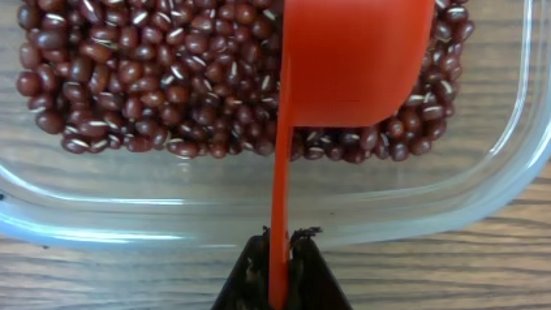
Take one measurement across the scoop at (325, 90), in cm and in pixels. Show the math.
Real size ≈ 3.1 cm
Edges: (280, 88), (406, 96)
Apparent size = √((406 − 280)² + (96 − 88)²) = 126 px
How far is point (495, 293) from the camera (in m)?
0.191
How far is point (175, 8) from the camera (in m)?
0.122
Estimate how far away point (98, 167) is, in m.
0.164
